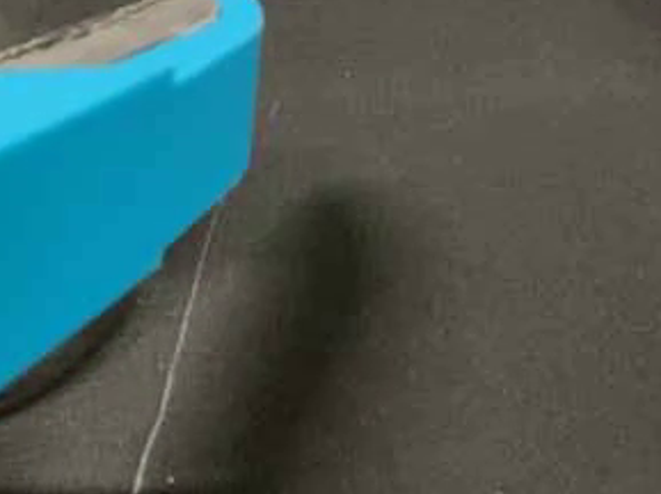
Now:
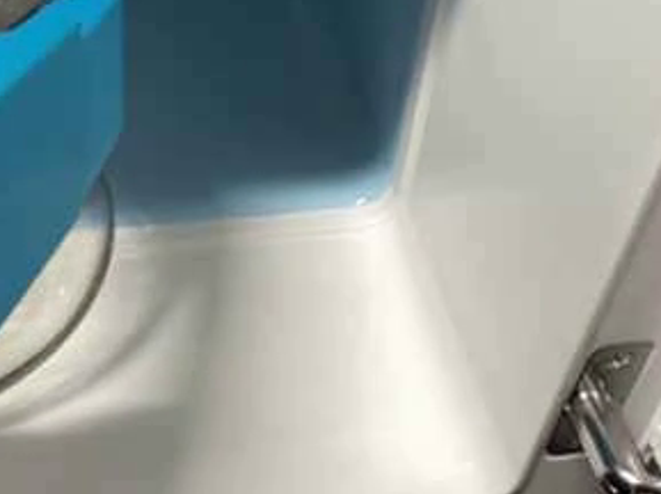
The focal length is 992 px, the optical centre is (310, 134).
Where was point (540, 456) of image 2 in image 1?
out of view
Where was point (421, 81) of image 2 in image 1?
out of view
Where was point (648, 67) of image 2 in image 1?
out of view
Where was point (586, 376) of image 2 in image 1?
out of view
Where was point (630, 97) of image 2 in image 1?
out of view
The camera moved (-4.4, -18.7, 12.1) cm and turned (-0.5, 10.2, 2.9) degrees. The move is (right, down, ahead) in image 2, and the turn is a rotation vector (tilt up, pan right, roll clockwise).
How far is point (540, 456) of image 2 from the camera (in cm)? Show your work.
Same point in image 1: out of view, so can't triangulate
Depth ≈ 18.9 cm
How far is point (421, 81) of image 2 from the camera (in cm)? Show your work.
Same point in image 1: out of view, so can't triangulate
Depth ≈ 22.8 cm
